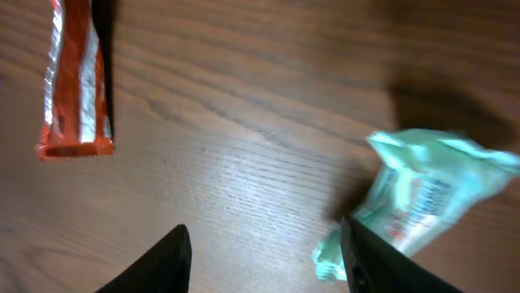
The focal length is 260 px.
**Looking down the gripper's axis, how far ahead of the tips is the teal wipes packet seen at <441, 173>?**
3.5 cm

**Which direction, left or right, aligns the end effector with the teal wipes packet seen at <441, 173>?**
right

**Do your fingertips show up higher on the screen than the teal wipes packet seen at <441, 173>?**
no

